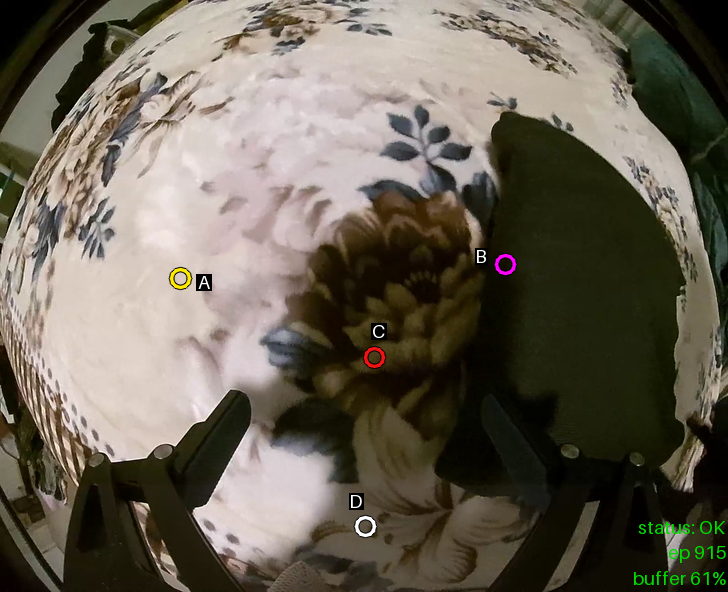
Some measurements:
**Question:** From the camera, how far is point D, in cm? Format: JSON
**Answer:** {"value_cm": 14.1}

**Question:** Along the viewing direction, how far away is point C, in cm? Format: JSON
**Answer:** {"value_cm": 15.0}

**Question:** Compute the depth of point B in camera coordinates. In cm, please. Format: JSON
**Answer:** {"value_cm": 14.3}

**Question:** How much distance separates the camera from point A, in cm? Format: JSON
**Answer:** {"value_cm": 15.4}

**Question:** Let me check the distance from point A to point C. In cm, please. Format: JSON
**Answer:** {"value_cm": 13.4}

